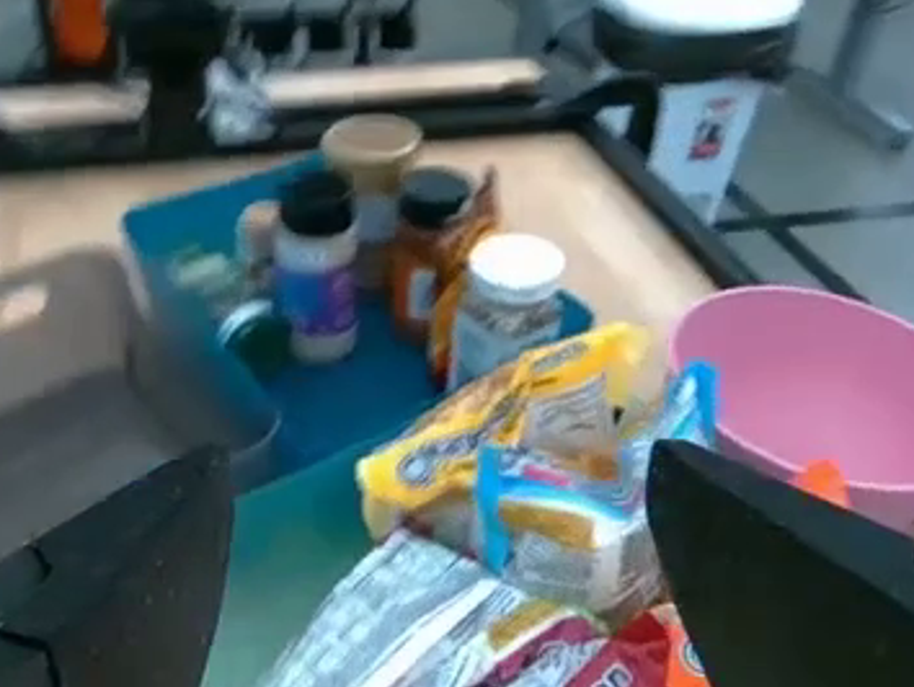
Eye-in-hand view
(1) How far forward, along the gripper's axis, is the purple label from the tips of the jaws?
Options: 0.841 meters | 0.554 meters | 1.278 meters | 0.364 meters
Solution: 0.364 meters
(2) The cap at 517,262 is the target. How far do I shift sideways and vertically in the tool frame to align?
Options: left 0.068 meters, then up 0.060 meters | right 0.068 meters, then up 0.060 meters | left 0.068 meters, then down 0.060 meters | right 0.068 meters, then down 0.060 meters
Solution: right 0.068 meters, then down 0.060 meters
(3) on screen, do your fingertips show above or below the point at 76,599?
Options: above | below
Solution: above
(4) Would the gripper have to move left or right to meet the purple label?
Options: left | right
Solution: left
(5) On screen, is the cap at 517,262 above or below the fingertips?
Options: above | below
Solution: above
